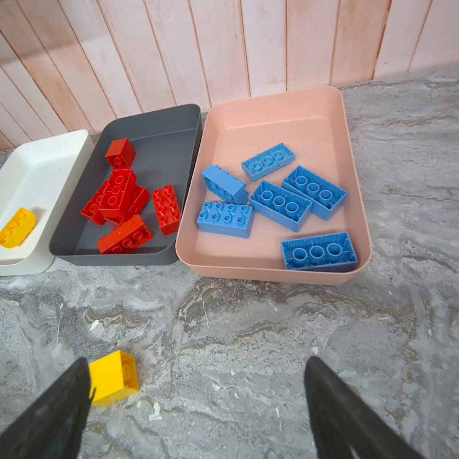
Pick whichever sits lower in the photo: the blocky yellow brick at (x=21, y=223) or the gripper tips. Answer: The gripper tips are lower in the photo.
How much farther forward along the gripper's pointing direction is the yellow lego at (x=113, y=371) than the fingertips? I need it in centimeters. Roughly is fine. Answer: 9 centimeters or so.
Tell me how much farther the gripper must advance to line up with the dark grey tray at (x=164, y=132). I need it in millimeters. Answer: I'd say 434 millimeters.
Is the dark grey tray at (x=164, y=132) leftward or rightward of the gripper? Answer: I'm going with left.
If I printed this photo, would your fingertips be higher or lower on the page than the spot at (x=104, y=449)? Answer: The fingertips are higher in the photo.
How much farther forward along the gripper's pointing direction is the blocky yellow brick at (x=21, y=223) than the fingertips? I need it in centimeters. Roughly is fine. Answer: Looks like 31 centimeters.
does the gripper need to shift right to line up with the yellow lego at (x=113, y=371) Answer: No
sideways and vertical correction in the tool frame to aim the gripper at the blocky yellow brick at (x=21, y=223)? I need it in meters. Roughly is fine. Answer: Go 0.28 meters to the left and 0.10 meters down.
